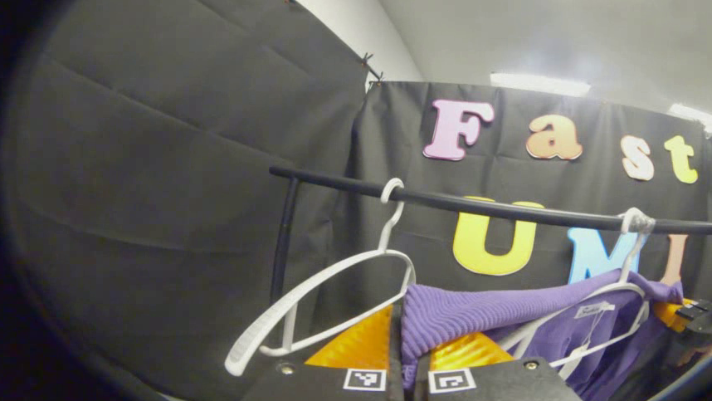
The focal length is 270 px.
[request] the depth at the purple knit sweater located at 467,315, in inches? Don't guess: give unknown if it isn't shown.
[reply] 4.4
